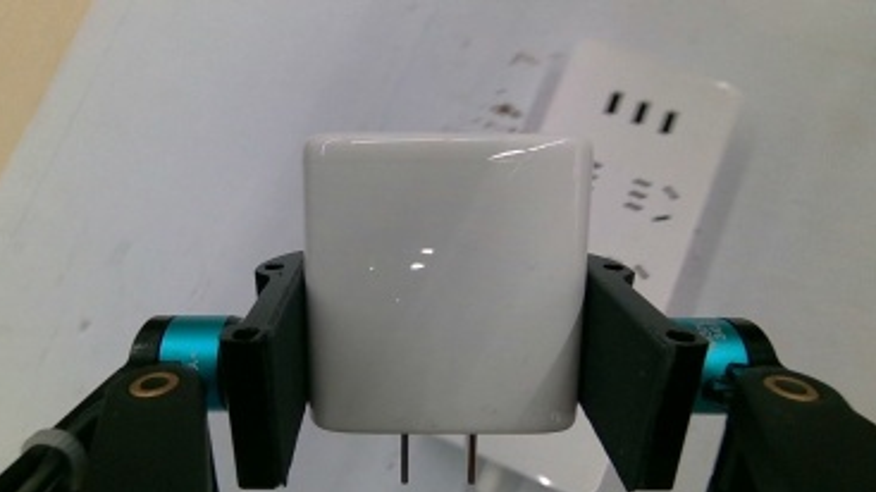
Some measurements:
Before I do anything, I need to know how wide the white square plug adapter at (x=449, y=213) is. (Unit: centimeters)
I'd estimate 4.8 cm.

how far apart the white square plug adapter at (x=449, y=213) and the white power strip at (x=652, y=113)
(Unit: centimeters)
I get 22.3 cm.

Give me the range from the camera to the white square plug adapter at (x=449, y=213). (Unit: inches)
Around 3.4 in.

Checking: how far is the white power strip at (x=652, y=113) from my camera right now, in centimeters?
It's roughly 25.9 cm from the lens.

